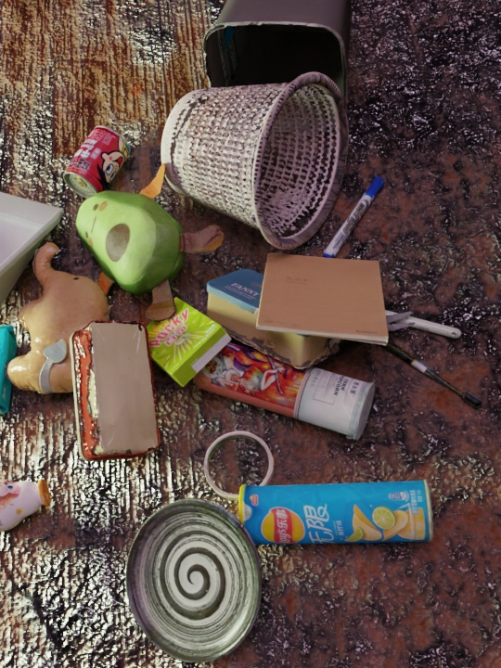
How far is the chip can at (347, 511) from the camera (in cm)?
96.5
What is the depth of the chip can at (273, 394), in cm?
105.0
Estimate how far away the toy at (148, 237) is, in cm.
116.6
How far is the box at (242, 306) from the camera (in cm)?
107.1
